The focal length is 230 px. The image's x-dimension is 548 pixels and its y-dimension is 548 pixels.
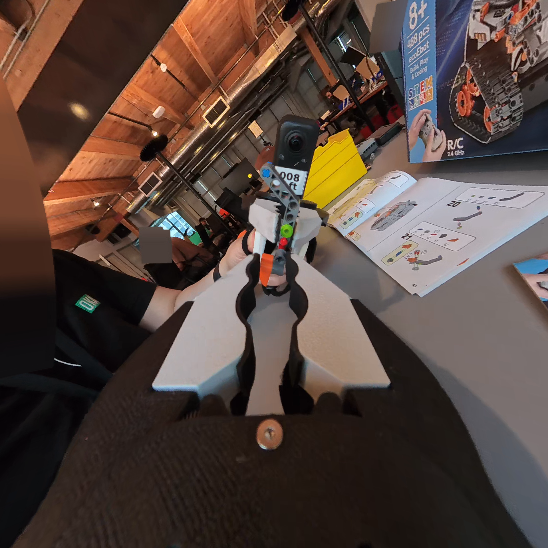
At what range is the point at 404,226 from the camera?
26.5 centimetres

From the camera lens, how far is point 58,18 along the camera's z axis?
211.8 cm

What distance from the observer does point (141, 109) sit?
4.396 metres

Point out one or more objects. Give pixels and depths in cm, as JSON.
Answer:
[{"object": "green pin", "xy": [286, 229], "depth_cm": 15.0}, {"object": "open instruction booklet", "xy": [430, 231], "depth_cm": 23.2}, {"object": "blue pin", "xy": [266, 172], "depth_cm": 13.0}, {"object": "tall toy box", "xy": [480, 80], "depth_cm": 20.6}, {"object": "grey table", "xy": [444, 341], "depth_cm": 14.8}, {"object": "bent grey beam", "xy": [286, 204], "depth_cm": 13.9}]

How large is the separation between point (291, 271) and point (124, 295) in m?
0.422

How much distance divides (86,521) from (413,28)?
434 mm

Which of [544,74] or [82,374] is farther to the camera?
[82,374]

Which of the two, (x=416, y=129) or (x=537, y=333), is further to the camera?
(x=416, y=129)

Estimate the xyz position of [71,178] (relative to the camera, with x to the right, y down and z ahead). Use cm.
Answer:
(-393.4, -185.2, 447.3)

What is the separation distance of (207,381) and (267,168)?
11.0 centimetres

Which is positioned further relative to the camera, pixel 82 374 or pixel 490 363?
pixel 82 374

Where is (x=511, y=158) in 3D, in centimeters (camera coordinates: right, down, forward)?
(23.7, -11.5, 22.9)

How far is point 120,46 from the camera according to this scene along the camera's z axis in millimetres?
2433

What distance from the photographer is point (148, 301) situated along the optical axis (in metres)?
0.446

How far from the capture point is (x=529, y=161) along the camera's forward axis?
21.1 centimetres

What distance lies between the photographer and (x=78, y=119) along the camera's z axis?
2744 millimetres

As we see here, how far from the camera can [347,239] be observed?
1.132ft
